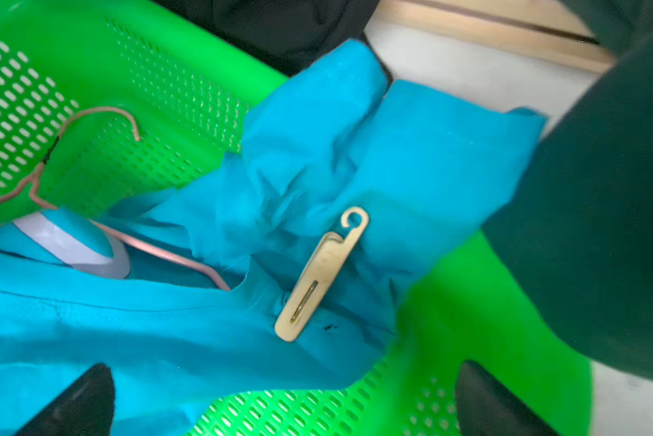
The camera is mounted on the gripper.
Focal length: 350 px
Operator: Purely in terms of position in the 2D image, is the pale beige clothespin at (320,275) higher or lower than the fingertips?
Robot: The pale beige clothespin at (320,275) is higher in the 2D image.
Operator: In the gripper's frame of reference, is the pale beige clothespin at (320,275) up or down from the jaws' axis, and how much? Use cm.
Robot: It's 3.4 cm down.
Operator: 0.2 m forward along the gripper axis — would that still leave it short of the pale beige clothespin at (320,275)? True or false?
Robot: false
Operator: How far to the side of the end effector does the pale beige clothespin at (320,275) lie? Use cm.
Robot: I'd say 1.6 cm right.
